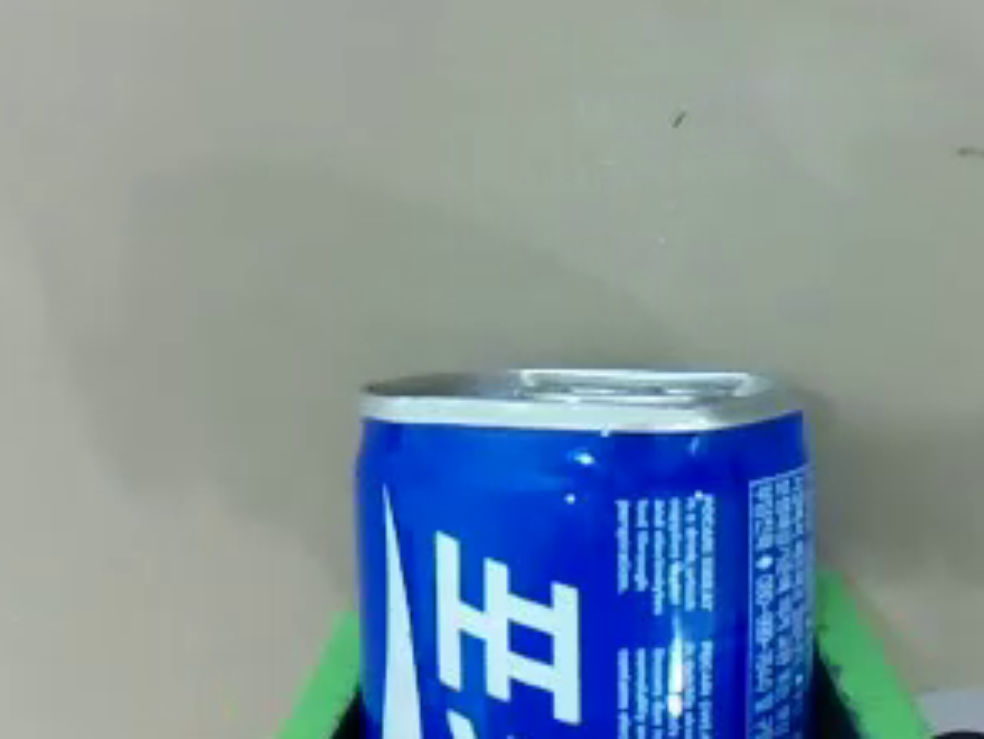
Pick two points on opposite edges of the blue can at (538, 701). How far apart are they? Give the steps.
Physical span ≈ 4.3 cm
Opposite edges: (367, 706), (807, 694)
Span in the image = √((807 − 367)² + (706 − 694)²) = 440 px
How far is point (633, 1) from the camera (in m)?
0.17
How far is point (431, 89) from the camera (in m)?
0.17
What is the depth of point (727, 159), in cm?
16.3
